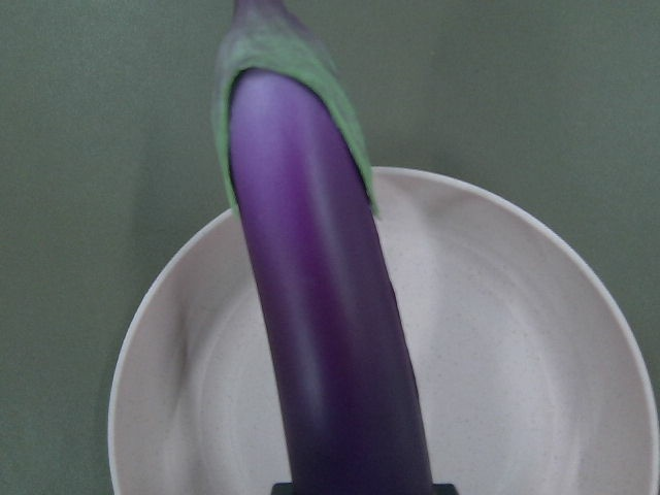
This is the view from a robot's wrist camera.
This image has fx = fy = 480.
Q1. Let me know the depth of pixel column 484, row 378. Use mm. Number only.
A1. 195

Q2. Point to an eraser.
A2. Not in frame.

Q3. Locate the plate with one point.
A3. column 536, row 352

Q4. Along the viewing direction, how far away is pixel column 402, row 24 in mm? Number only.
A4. 207

